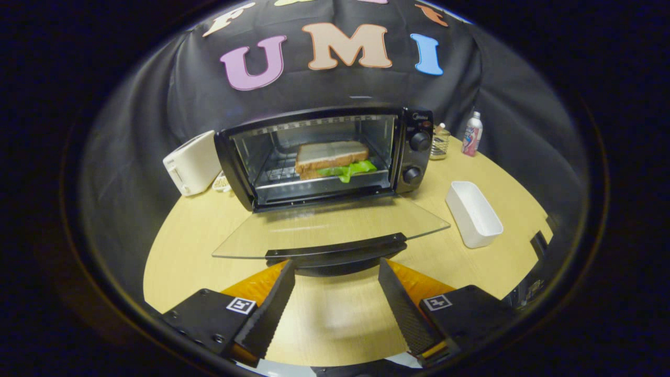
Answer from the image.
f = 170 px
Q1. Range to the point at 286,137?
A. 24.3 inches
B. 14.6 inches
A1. B

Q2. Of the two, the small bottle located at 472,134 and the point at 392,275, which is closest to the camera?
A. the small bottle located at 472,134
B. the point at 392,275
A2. B

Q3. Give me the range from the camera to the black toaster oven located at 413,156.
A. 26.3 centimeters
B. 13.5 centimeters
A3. A

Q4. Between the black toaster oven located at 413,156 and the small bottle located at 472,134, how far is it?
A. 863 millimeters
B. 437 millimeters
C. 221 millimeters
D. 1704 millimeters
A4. B

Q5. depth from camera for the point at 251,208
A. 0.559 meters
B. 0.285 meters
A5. B

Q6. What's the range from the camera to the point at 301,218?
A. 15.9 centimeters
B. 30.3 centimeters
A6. B

